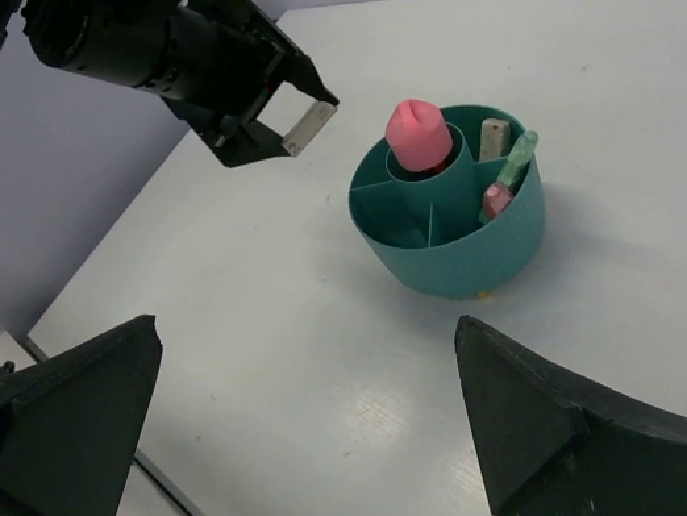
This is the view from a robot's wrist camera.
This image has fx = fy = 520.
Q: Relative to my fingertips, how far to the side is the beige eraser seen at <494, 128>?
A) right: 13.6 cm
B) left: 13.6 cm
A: A
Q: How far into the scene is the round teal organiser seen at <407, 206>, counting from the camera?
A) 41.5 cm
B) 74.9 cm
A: A
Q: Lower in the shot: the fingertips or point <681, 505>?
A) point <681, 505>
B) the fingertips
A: A
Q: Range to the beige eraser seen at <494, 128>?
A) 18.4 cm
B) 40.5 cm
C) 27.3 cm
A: B
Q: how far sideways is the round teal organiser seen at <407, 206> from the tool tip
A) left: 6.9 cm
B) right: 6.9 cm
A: B
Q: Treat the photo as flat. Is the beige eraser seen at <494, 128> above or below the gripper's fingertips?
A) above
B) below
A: A
